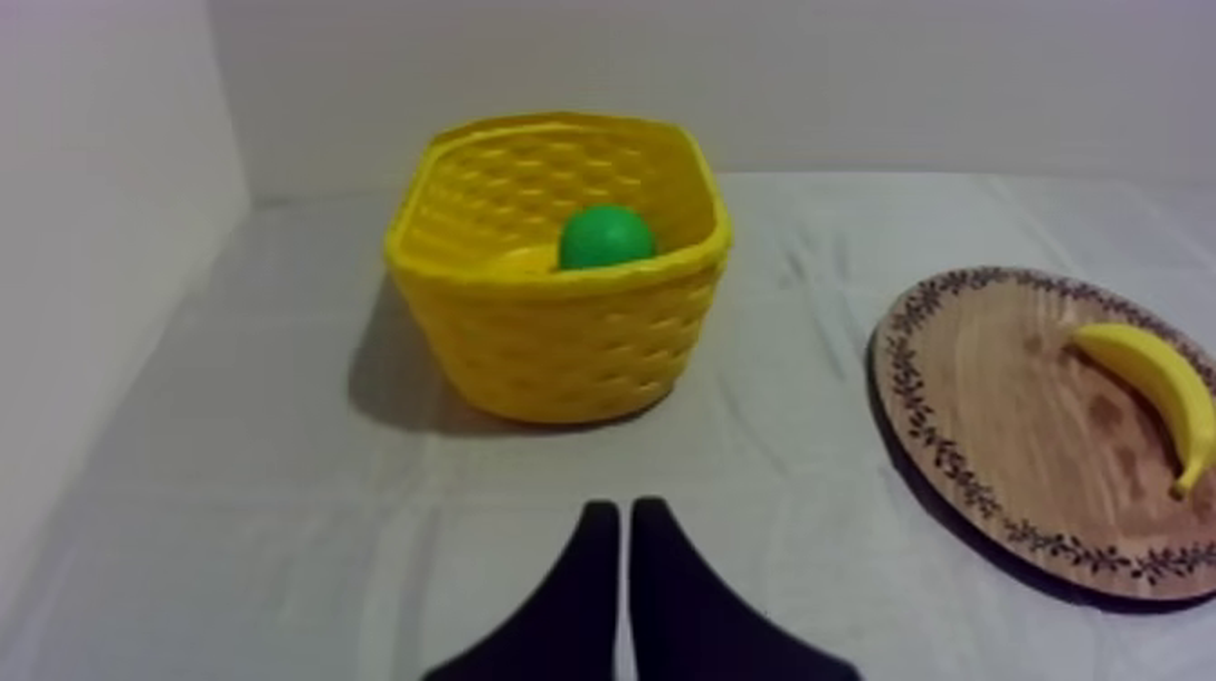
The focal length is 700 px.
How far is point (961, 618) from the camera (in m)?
0.29
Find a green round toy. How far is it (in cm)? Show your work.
Location: (607, 238)
Edge pixels: (559, 240), (651, 231)
Span in pixels = sqrt((651 - 559)^2 + (240 - 231)^2) = 92 px
Physical span ≈ 6.5 cm
Distance from the camera = focal length * physical span / span in pixels = 700 * 6.5 / 92 = 49.5 cm
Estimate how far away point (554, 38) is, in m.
0.61
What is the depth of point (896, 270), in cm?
53.8
